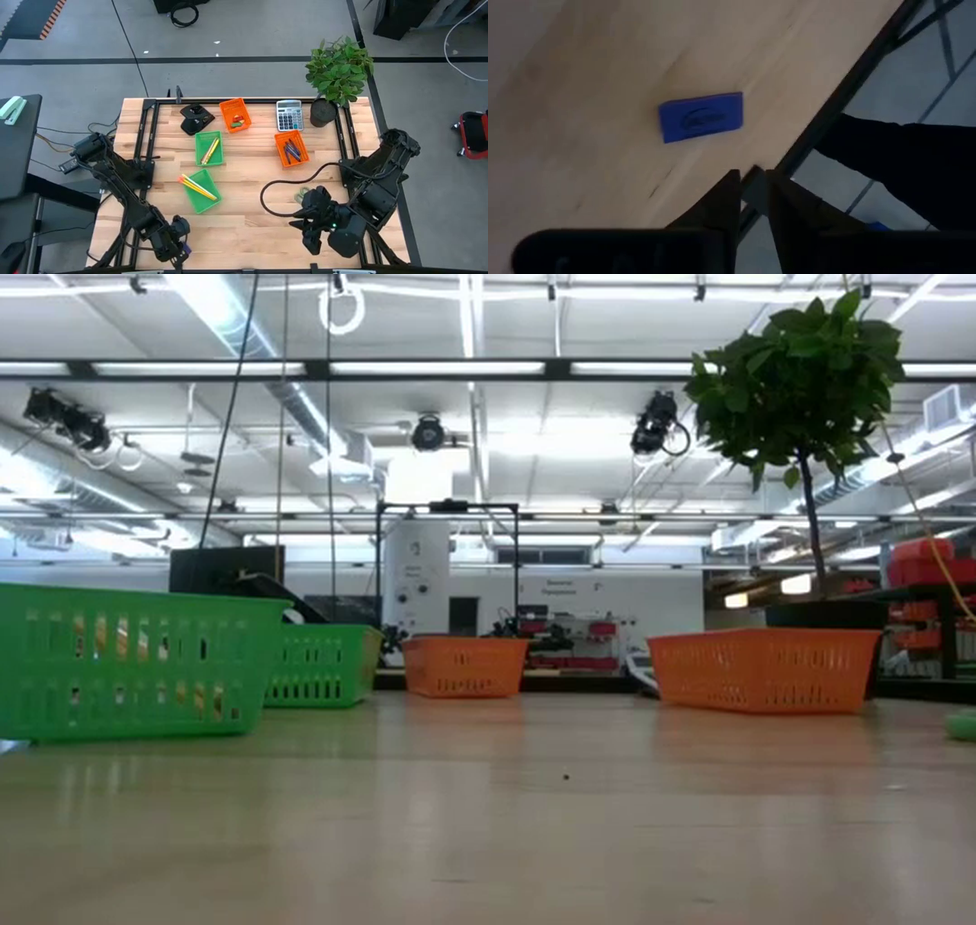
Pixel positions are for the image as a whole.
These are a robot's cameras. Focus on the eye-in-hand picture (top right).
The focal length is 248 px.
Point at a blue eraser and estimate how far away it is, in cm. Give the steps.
Location: (701, 116)
Endpoints: (660, 123), (742, 108)
Size in pixels = √((742 - 660)² + (123 - 108)²) = 83 px
True size ≈ 4.8 cm
Depth = focal length × true size / size in pixels = 248 × 4.8 / 83 = 14.3 cm
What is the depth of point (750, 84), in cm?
14.9
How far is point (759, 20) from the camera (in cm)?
13.6
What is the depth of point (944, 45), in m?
1.537
